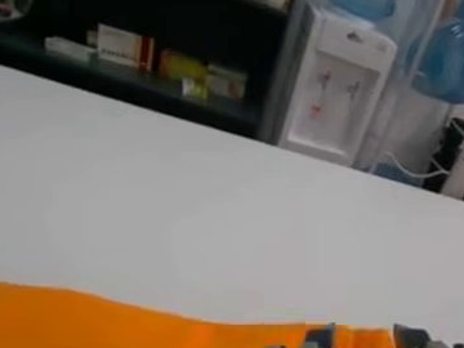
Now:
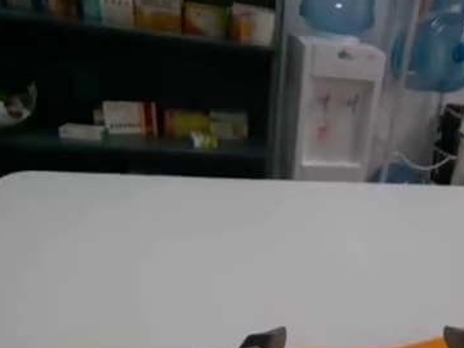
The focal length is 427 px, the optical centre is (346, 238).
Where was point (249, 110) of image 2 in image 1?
[251, 72]
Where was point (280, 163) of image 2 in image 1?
[271, 132]
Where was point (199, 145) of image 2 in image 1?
[187, 92]
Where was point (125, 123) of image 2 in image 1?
[118, 52]
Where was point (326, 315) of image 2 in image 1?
[158, 268]
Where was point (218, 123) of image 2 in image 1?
[215, 76]
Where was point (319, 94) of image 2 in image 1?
[319, 71]
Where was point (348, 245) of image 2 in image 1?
[238, 206]
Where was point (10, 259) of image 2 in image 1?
out of view
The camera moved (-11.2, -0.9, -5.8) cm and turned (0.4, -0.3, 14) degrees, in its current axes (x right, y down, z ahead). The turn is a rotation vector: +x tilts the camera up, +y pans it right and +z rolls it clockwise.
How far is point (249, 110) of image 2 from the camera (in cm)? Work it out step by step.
Match in image 1: (251, 72)
Lens distortion: small
With the camera's turn undone = (251, 72) rotated by (-0.4, 0.3, -14) degrees = (217, 103)
Disparity in x = 217 − 249 = -32 px
Pixels from centre = 217 − 346 = -129 px
Depth = (focal length × move right − pixels from centre × move ahead) ÷ disparity = (427 × (-11.2) − (-129) × (-5.8)) ÷ (-32) = (-4782.4 − 748.2) ÷ (-32) = -5530.6 ÷ (-32) = 172.8 cm
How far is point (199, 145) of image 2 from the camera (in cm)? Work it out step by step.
Match in image 1: (187, 92)
Lens distortion: small
With the camera's turn undone = (187, 92) rotated by (-0.4, 0.3, -14) degrees = (160, 138)
Disparity in x = 160 − 199 = -39 px
Pixels from centre = 160 − 346 = -186 px
Depth = (focal length × move right − pixels from centre × move ahead) ÷ disparity = (427 × (-11.2) − (-186) × (-5.8)) ÷ (-39) = (-4782.4 − 1078.8) ÷ (-39) = -5861.2 ÷ (-39) = 150.3 cm
